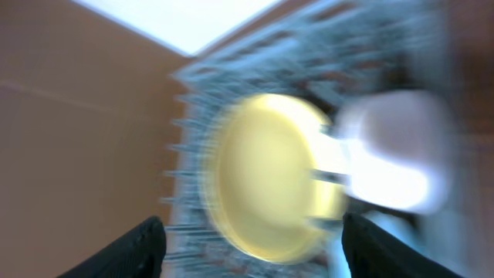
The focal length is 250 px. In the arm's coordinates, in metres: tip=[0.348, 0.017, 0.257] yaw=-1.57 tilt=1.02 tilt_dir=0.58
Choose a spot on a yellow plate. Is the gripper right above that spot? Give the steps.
Yellow plate: pixel (265, 194)
Spot straight below the gripper: (402, 228)
Offset right in the picture ≈ -0.126 m
Offset up in the picture ≈ 0.039 m
Picture right, in the arm's axes = (cos(yaw), sin(yaw)) = (cos(-1.57), sin(-1.57)) = (0.001, -1.000)
Picture up, in the arm's axes = (-sin(yaw), cos(yaw)) = (1.000, 0.001)
Move = offset right · picture right + offset up · picture up = -0.126 · (0.001, -1.000) + 0.039 · (1.000, 0.001) = (0.039, 0.126) m
Target = tip + move = (0.348, 0.017) + (0.039, 0.126) = (0.387, 0.143) m
Distance to move = √(0.039² + 0.126²) = 0.132 m
Lined up (within 0.02 m)? 0.132 ≥ 0.02, so no
